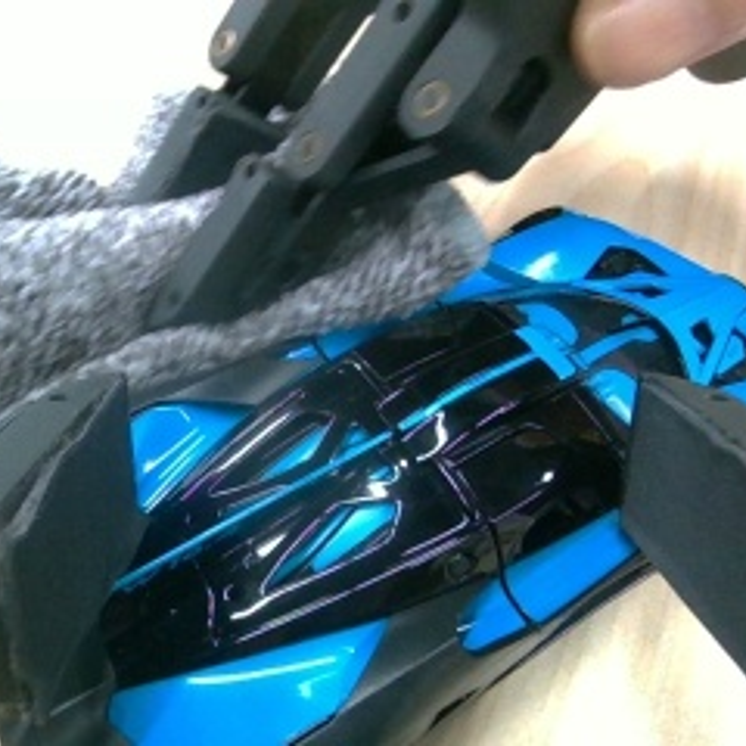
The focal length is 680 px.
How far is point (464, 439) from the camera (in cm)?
9.5
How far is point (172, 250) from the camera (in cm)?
12.0
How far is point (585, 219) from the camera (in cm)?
13.9
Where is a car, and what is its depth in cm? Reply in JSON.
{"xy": [383, 542], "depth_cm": 9.1}
